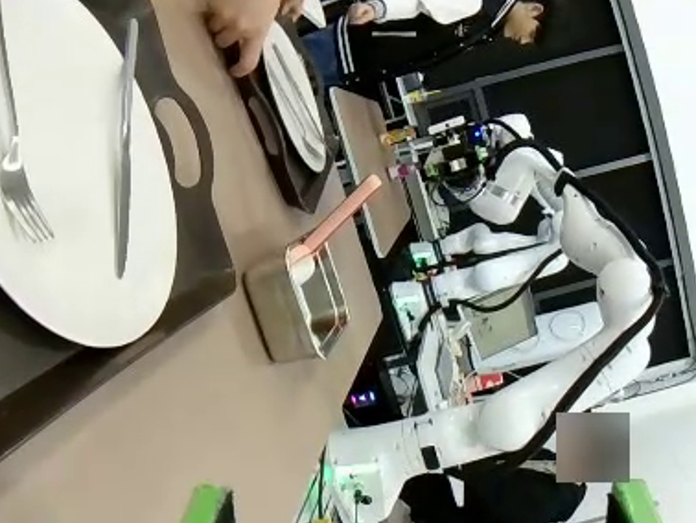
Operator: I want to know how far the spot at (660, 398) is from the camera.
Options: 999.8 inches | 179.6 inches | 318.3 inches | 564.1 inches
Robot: 179.6 inches
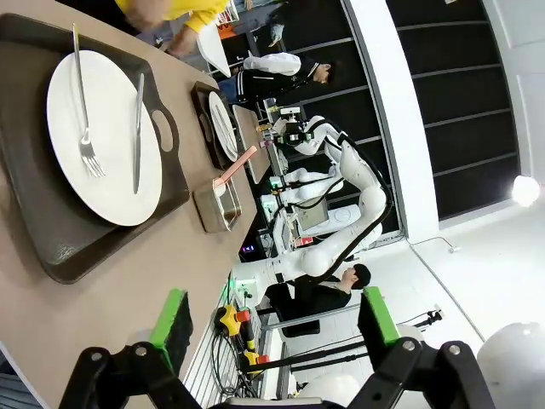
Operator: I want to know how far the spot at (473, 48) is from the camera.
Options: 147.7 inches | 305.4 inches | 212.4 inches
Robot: 147.7 inches
